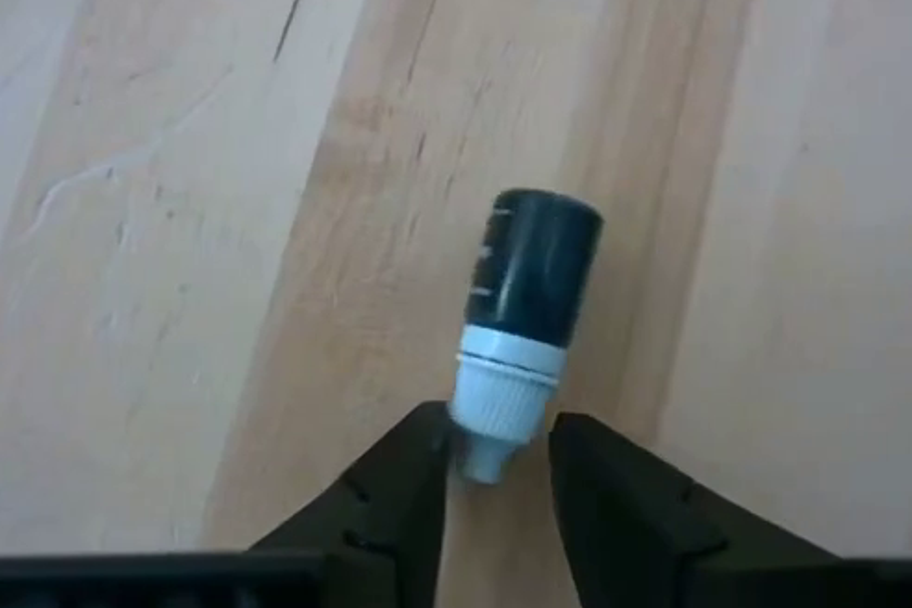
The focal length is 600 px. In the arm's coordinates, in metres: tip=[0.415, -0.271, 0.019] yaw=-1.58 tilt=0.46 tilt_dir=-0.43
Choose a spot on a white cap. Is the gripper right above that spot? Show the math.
White cap: at (505, 386)
Going straight down, the gripper lands at: (501, 431)
Gap right in the image ≈ -0.004 m
Gap up in the image ≈ 0.009 m
Image right, in the arm's axes = (cos(yaw), sin(yaw)) = (cos(-1.58), sin(-1.58)) = (-0.009, -1.000)
Image up, in the arm's axes = (-sin(yaw), cos(yaw)) = (1.000, -0.009)
Move = gap right × image right + gap up × image up = -0.004 × (-0.009, -1.000) + 0.009 × (1.000, -0.009) = (0.009, 0.004) m
New position = tip + move = (0.415, -0.271) + (0.009, 0.004) = (0.424, -0.267) m
Length of the move = √(0.009² + 0.004²) = 0.010 m
Lined up (within 0.02 m)? 0.010 < 0.02, so yes
